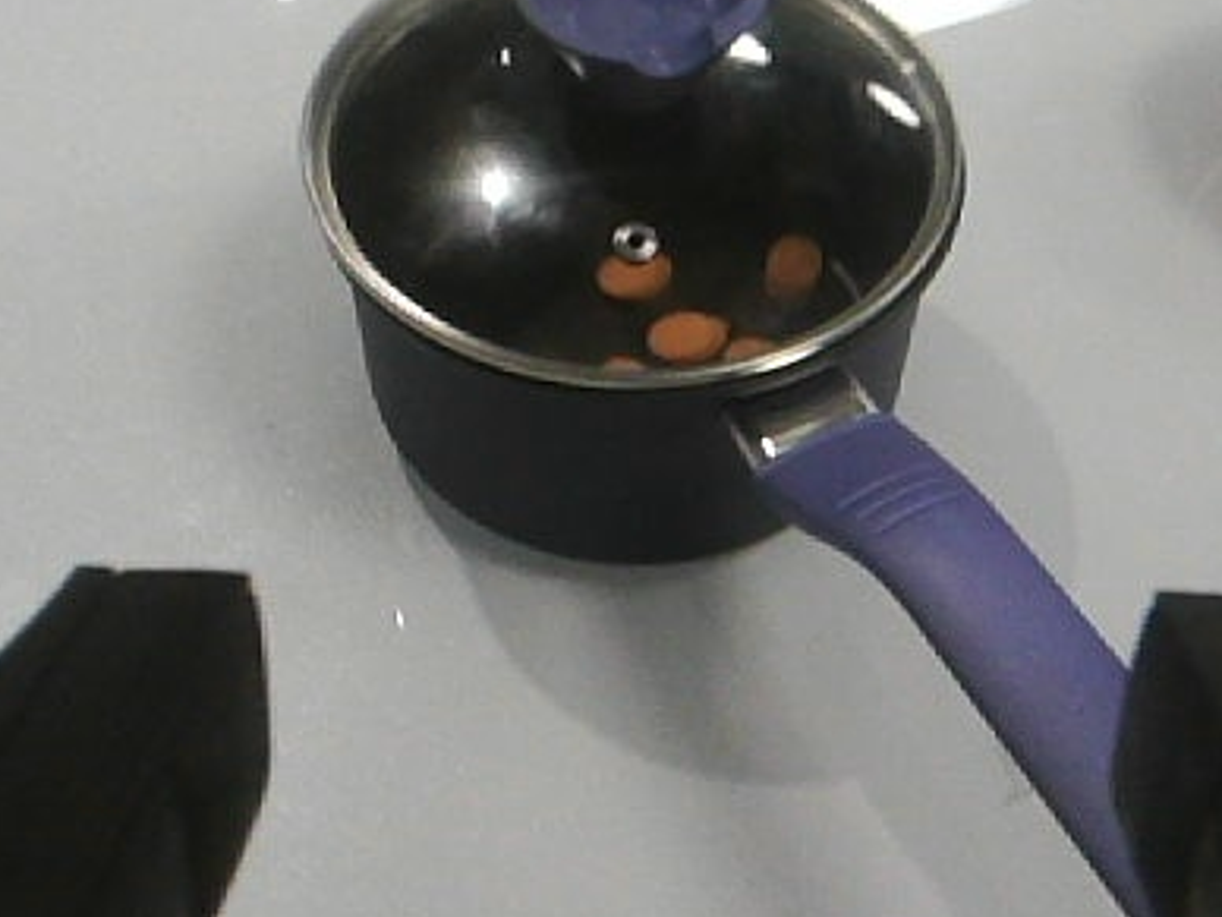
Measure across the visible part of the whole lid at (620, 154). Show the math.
Physical size ~ 16.5 cm
Opposite edges: (318, 203), (943, 102)
Apparent size = sqrt((943 - 318)**2 + (203 - 102)**2) = 633 px
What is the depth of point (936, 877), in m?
0.376
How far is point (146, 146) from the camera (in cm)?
52.9
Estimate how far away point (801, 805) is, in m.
0.387
